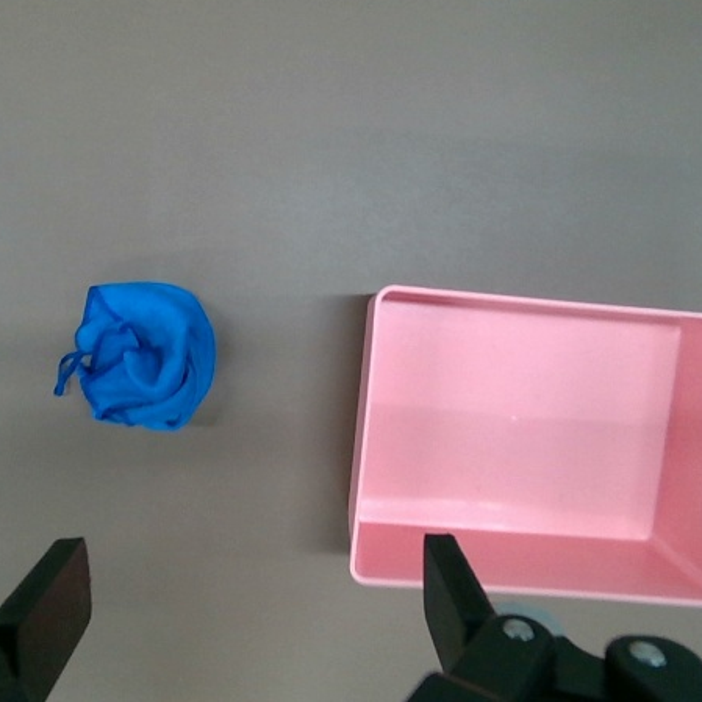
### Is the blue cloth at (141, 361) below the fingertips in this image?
no

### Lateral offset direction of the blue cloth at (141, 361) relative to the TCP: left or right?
left

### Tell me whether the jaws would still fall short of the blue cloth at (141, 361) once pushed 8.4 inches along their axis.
yes

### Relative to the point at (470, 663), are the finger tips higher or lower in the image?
higher

